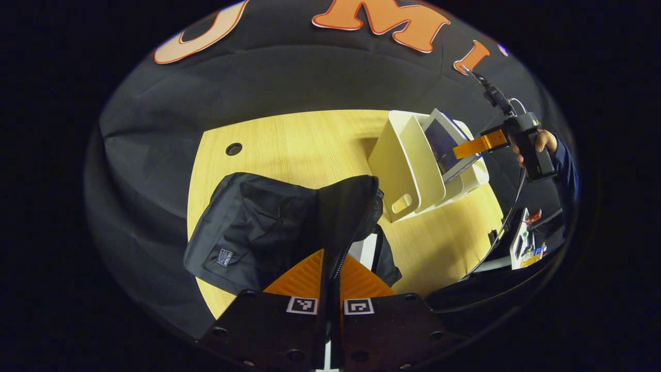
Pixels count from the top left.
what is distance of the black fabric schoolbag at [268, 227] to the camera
About 32.5 centimetres
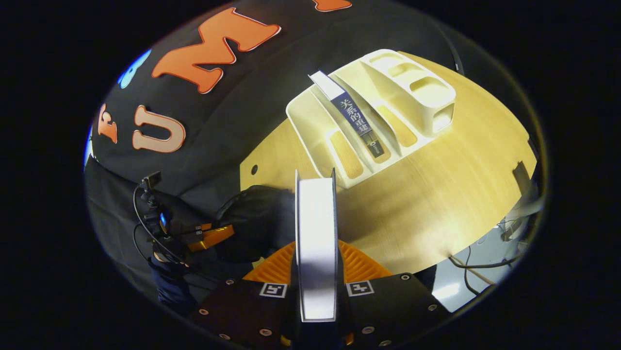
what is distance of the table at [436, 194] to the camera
About 24.7 centimetres
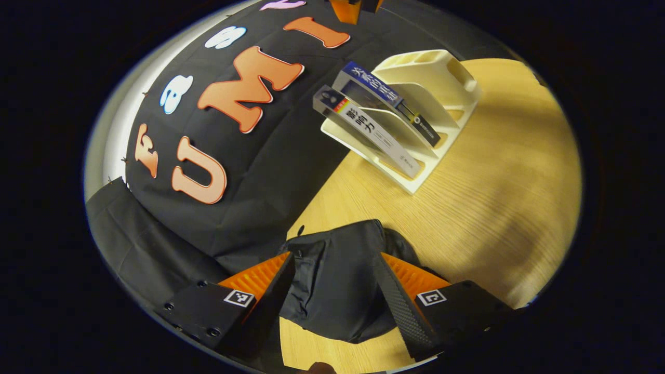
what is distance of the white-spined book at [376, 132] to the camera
About 25.6 centimetres
